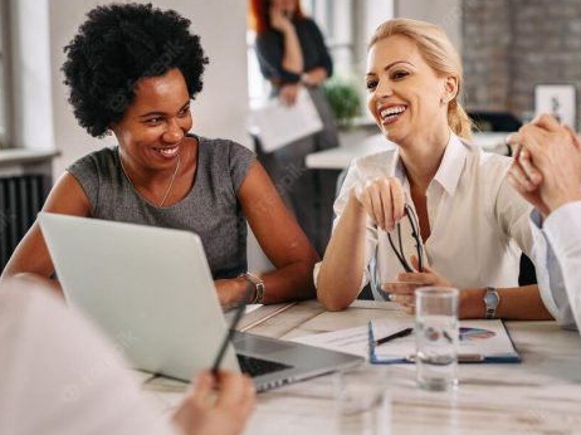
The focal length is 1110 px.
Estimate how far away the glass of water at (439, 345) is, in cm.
154.5
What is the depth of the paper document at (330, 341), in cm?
178.0
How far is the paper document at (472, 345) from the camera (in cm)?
173.8
